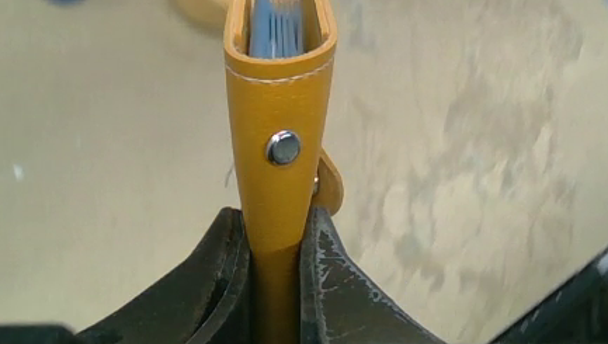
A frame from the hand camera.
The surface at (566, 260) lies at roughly 509 mm from the camera.
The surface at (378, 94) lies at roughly 471 mm from the camera.
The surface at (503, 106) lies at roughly 529 mm from the camera.
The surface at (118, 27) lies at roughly 390 mm from the camera.
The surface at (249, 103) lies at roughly 98 mm from the camera.
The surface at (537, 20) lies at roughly 590 mm from the camera.
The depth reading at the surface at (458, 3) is 546 mm.
